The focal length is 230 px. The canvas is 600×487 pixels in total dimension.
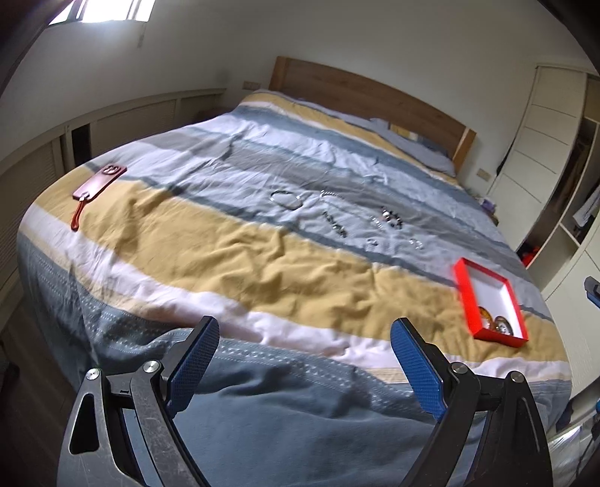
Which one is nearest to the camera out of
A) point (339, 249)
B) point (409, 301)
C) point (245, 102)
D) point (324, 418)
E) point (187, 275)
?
point (324, 418)

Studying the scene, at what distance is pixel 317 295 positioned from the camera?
1.033ft

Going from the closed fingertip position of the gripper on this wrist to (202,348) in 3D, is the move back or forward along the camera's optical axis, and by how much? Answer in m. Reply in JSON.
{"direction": "back", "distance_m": 0.046}

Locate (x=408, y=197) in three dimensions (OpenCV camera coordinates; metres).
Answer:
(0.381, -0.211, 0.771)

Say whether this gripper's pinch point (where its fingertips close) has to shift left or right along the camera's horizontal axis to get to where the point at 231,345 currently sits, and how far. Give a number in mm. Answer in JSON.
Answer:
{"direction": "left", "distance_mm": 73}

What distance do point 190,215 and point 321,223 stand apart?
24.9 centimetres

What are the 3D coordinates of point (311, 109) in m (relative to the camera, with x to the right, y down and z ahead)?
(0.045, -1.018, 1.384)

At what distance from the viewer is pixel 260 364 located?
0.679 feet

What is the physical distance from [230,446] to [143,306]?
0.568ft

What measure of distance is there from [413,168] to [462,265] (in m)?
0.962

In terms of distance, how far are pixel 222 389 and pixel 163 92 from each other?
1.686m

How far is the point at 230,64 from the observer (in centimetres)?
150.1

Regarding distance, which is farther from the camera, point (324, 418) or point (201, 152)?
point (201, 152)

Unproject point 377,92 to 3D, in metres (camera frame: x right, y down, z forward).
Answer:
(0.598, -1.339, 1.489)

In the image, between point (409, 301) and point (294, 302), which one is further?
point (409, 301)

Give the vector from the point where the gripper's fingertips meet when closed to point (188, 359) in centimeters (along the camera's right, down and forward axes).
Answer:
(-4.3, 0.3, -5.9)

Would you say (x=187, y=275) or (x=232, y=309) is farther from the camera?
(x=187, y=275)

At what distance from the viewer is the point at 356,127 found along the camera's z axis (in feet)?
4.589

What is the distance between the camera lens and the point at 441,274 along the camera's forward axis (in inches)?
17.62

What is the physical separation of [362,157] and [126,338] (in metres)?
1.091

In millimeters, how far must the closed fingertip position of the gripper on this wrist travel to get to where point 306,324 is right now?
160

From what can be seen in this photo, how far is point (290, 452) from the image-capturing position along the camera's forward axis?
0.485 feet

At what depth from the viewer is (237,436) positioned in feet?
0.491

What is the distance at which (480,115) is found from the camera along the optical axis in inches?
53.35

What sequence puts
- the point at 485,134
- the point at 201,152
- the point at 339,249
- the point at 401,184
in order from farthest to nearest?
the point at 485,134, the point at 401,184, the point at 201,152, the point at 339,249

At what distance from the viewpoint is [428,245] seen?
0.528 meters

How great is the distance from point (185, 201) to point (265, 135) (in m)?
0.591
